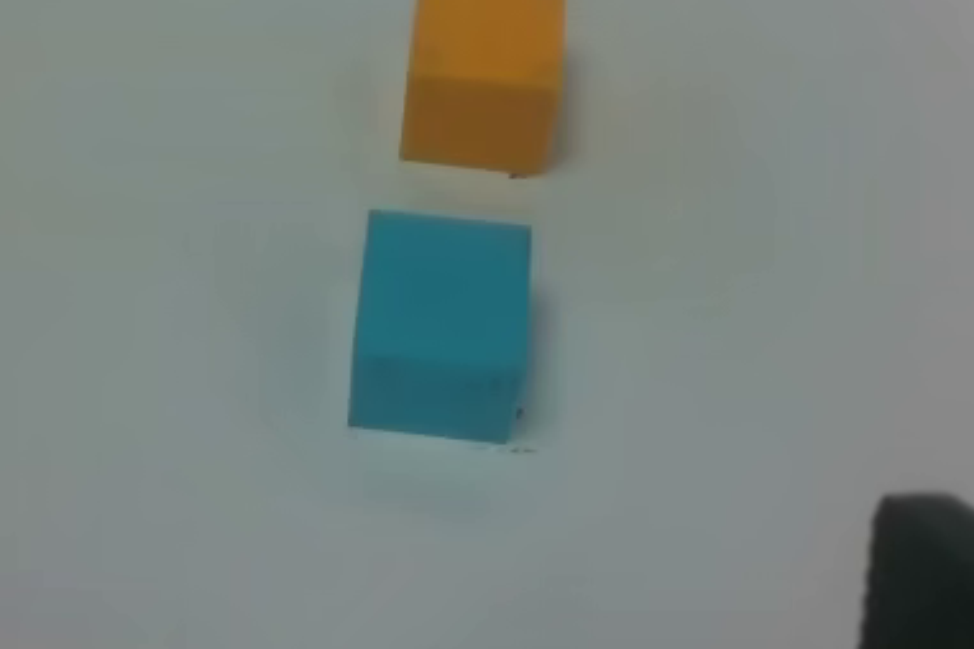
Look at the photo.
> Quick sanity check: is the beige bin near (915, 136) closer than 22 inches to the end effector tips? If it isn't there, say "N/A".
N/A
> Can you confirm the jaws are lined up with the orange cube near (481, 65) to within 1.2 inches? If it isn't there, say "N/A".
no
